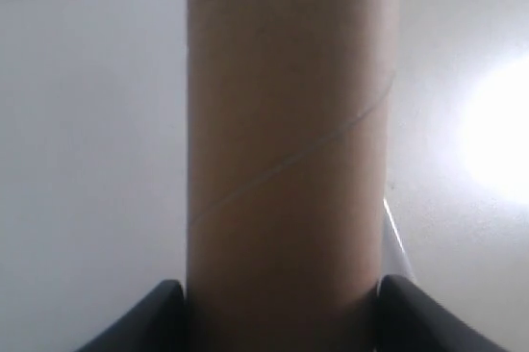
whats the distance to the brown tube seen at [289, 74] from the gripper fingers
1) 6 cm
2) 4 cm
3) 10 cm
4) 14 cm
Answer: 1
